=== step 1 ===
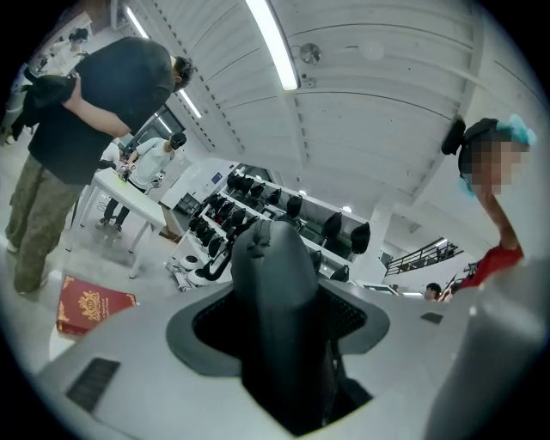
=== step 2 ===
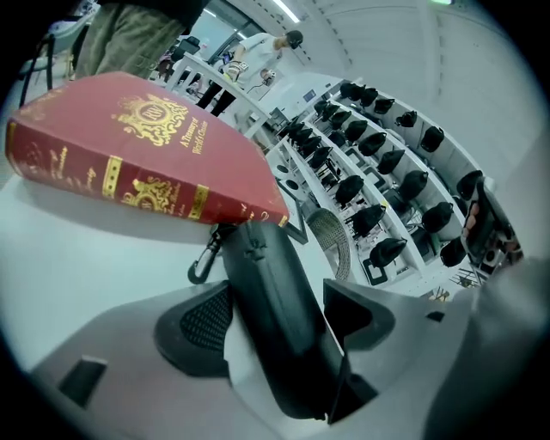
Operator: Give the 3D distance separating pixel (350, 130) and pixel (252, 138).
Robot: Just about 2.12 metres.
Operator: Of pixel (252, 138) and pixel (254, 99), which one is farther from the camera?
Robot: Pixel (254, 99) lies farther out.
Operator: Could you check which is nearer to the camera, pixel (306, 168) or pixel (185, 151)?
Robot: Pretty sure it's pixel (185, 151).
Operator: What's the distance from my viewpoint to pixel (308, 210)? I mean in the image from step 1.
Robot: Depth: 1.61 metres.
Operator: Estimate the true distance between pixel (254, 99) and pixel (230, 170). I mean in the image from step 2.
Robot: That's roughly 4.45 metres.
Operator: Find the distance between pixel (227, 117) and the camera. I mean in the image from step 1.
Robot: Estimated at 2.40 metres.
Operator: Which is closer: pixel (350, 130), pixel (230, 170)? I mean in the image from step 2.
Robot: That's pixel (230, 170).
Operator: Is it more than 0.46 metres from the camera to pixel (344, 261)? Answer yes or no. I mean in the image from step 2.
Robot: yes
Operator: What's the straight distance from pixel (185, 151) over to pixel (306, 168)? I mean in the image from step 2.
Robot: The distance is about 1.36 metres.
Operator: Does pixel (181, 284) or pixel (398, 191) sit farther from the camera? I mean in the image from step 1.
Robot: My answer is pixel (398, 191).
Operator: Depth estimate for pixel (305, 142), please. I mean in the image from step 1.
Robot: Maybe 1.97 metres.
